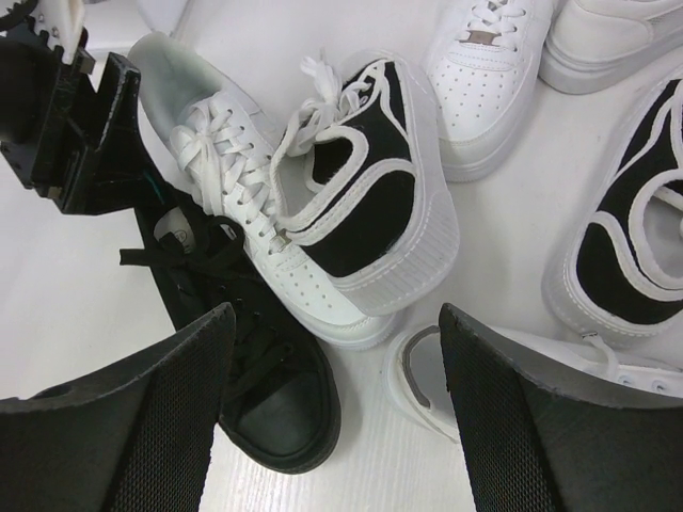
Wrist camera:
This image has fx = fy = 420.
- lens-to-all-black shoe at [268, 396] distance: 0.27 m
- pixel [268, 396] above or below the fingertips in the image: below
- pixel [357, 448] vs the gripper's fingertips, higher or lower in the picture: lower
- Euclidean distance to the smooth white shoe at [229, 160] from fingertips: 0.17 m
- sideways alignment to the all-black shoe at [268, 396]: left: 0.04 m
